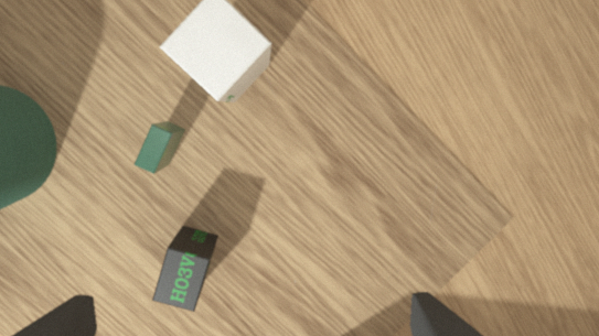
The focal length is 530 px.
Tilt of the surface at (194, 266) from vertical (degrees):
90
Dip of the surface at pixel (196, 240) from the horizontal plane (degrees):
90
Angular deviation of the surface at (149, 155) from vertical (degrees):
90
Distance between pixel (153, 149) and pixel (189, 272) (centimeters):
7
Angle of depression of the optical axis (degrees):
82
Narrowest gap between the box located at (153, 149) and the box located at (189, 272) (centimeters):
4
